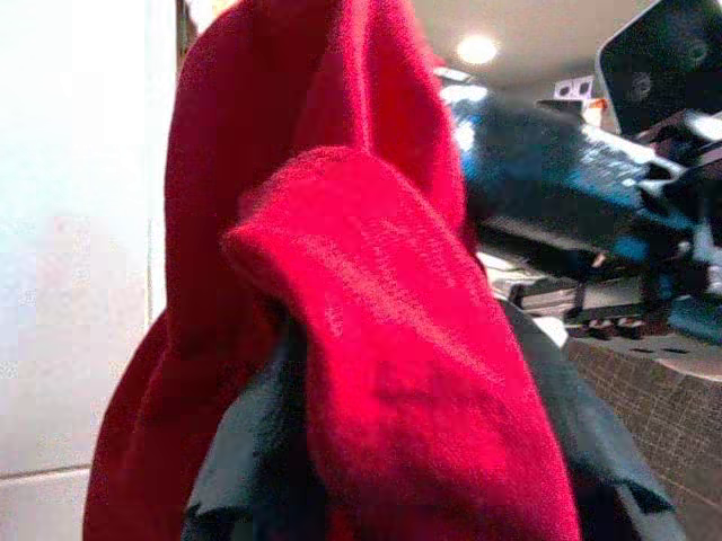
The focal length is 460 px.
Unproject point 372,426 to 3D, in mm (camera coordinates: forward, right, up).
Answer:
(55, 1, -19)

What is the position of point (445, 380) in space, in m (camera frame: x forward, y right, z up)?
(0.055, 0.010, -0.013)

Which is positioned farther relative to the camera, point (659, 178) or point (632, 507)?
point (659, 178)

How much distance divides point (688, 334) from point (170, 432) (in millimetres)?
115

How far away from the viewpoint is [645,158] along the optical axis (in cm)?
8.8

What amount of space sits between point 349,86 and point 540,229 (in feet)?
0.145

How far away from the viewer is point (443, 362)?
56 millimetres

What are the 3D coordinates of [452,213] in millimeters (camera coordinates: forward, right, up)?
(78, 15, 10)

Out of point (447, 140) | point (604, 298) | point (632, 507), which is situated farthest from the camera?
point (604, 298)

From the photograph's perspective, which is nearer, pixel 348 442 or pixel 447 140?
pixel 348 442

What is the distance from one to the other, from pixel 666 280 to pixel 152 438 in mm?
119

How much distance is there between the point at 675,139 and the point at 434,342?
0.075 m

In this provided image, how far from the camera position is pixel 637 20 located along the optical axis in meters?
0.122

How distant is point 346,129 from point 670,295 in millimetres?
73

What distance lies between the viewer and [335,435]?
0.054 m

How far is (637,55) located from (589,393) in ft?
0.350

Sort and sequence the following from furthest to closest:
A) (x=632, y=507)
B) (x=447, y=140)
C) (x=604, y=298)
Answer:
(x=604, y=298) > (x=447, y=140) > (x=632, y=507)

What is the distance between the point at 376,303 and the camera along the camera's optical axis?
0.058 meters

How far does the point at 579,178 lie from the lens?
83 mm

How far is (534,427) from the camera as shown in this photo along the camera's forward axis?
0.178 feet

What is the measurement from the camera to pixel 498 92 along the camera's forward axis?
83 millimetres

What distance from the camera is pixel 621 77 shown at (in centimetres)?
12.8

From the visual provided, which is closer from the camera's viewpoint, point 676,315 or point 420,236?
point 420,236
